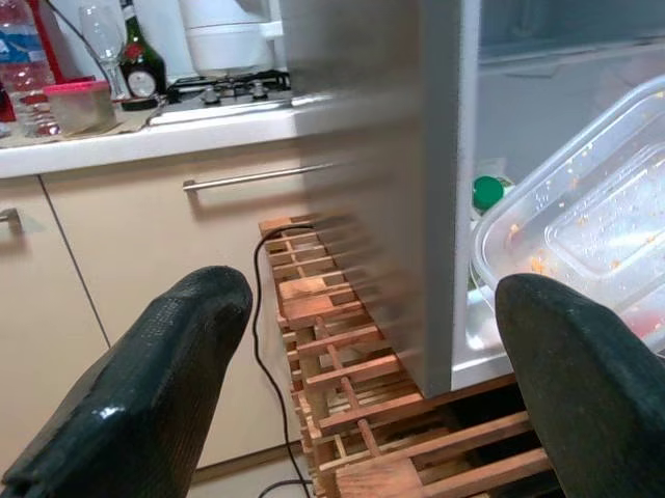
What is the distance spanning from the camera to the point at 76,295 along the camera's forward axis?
685 millimetres

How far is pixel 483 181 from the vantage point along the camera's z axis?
37.0 cm

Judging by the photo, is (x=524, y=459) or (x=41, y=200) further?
(x=41, y=200)

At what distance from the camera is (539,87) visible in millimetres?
399

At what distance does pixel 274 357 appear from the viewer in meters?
0.825

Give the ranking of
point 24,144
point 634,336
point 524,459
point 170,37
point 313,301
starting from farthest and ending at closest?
point 170,37 → point 24,144 → point 313,301 → point 524,459 → point 634,336

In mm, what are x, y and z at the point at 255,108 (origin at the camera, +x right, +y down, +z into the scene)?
(-130, -225, 666)

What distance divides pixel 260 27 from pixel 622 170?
0.785m

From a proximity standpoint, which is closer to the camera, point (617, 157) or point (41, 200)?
point (617, 157)

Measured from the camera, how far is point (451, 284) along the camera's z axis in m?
0.290

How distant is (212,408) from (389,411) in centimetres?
27.5

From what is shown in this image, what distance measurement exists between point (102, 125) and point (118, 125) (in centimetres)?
5.1

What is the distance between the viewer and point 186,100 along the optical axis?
78.0 centimetres

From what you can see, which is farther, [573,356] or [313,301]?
[313,301]

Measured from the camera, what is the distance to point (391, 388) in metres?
0.383

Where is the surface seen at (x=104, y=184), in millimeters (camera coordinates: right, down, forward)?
(-348, -99, 626)

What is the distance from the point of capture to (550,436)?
0.255ft

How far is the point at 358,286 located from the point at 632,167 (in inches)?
10.57

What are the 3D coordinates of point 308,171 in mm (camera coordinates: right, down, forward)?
(-43, -117, 627)

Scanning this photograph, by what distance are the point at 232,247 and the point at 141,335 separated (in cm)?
66.0

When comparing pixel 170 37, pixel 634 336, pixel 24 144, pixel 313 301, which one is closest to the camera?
pixel 634 336

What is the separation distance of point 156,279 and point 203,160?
0.720 ft

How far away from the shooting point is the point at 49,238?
0.639 meters
